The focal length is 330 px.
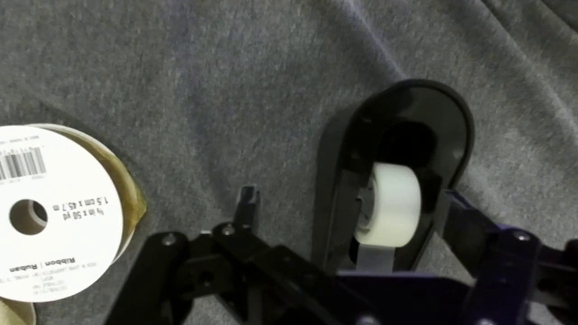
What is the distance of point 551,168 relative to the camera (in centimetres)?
23.0

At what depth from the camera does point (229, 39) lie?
8.05 inches

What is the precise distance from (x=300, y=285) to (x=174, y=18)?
0.182m

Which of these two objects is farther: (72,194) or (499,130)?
(499,130)

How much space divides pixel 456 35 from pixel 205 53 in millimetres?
158

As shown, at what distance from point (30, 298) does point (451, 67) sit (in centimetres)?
29.1

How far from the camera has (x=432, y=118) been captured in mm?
152

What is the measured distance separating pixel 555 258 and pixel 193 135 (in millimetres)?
188

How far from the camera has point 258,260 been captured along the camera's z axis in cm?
9.1

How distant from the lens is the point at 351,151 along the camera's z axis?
154 millimetres

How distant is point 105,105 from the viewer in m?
0.204

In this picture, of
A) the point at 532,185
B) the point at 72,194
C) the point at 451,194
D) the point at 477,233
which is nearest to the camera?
the point at 477,233

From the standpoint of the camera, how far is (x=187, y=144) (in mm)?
212

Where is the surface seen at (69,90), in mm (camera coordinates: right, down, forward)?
(-133, -44, 201)

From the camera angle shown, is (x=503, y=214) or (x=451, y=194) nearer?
(x=451, y=194)

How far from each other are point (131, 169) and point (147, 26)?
8.9cm

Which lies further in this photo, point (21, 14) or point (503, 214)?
point (503, 214)

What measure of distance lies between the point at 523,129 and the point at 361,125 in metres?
0.144

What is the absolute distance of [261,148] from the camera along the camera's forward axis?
8.53 inches

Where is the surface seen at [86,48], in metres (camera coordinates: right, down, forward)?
(-0.121, -0.069, 0.199)

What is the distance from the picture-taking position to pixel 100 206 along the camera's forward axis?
0.188 meters

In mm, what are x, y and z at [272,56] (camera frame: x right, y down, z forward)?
(-10, -67, 208)

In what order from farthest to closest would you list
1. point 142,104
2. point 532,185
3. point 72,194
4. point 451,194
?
point 532,185 > point 142,104 > point 72,194 > point 451,194
